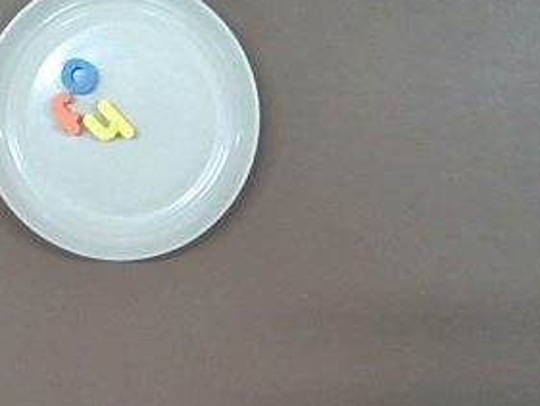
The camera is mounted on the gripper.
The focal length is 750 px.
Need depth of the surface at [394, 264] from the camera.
Looks like 58.5cm.
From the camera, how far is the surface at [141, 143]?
54.4cm from the camera.
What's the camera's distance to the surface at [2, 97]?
51.8cm from the camera.
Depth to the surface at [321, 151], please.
The camera is 56.9cm from the surface at [321, 151].
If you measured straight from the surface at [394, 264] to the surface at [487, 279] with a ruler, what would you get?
Approximately 7.4cm.
